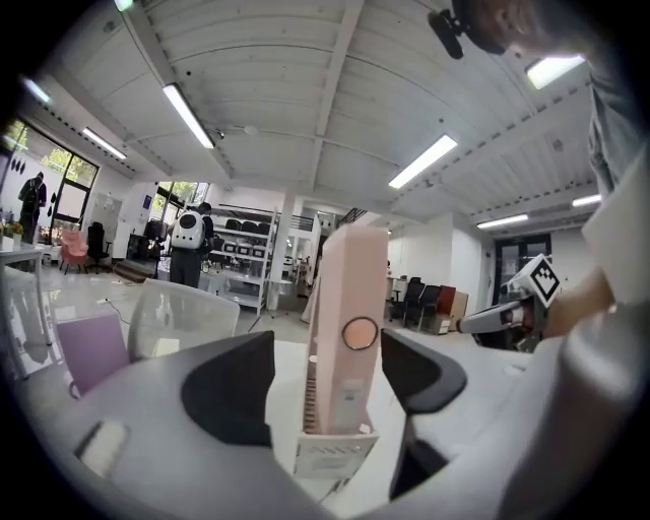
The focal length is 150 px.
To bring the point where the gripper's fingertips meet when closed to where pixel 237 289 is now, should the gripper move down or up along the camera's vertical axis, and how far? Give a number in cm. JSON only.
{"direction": "down", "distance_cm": 61.2}

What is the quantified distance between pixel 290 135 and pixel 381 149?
1370mm

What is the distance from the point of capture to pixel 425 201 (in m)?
3.142

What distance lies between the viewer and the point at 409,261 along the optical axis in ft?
14.606

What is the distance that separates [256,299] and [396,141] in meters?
3.573

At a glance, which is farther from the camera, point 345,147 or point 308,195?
point 308,195

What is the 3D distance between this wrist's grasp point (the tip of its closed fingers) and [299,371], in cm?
41.5

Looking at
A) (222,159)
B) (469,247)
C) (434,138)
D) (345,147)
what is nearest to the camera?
(434,138)

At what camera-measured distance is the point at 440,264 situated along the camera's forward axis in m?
3.418

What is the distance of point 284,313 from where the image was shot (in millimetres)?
2912

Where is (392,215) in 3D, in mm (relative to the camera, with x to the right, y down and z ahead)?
(1680, -1127, 3763)

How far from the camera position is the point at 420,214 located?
12.670 ft

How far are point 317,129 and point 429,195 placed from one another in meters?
2.649

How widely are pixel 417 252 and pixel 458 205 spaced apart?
1.747 m

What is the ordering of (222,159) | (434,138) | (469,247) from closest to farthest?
(434,138), (222,159), (469,247)

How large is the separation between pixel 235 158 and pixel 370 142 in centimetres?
256.6

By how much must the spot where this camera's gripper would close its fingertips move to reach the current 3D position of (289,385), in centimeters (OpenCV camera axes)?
(-10.8, 27.7, 21.6)

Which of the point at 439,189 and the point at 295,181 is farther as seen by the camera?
the point at 295,181

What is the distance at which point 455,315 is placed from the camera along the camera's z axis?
2.984m

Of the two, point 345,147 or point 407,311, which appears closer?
point 345,147

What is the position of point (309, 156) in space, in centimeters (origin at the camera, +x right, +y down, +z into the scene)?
(-33.2, -178.4, 238.3)

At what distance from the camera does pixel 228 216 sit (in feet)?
9.581

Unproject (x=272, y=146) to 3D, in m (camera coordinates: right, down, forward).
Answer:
(-0.932, -1.886, 2.158)

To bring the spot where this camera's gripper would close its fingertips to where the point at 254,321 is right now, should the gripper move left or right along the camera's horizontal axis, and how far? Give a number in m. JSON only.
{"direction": "left", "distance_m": 1.196}

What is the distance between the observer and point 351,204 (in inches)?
139.56

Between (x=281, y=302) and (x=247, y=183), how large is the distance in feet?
9.258

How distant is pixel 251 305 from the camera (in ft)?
8.369
